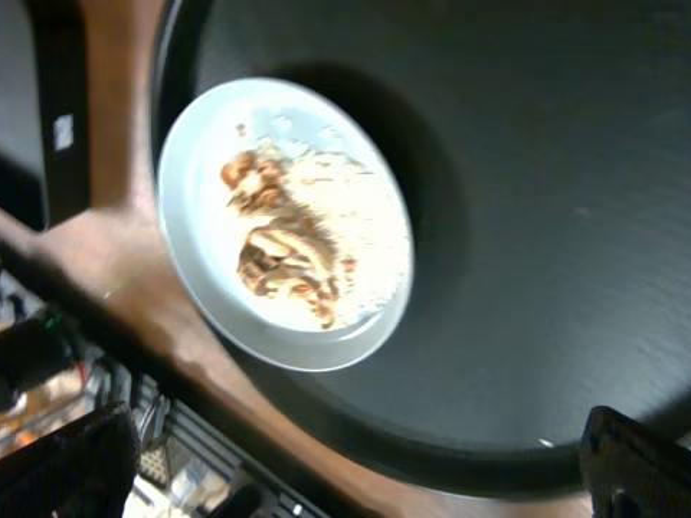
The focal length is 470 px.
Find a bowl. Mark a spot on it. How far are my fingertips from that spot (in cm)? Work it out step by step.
Where the fingertips would meet: pixel (356, 429), depth ~ 9.5 cm
Bowl: pixel (254, 108), depth ~ 27.8 cm
Ahead = object depth - fingertip depth = 27.8 - 9.5 = 18.3 cm
Right of the fingertips ~ -6.1 cm
Down from the fingertips ~ -12.4 cm
Straight-line distance = sqrt(ahead**2 + right**2 + down**2) = sqrt(18.3**2 + (-6.1)**2 + (-12.4)**2) = 22.9 cm
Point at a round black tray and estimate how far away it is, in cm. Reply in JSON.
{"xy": [593, 128], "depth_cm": 20.6}
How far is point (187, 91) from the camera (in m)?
0.300
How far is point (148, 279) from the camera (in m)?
0.400
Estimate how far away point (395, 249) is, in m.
0.268
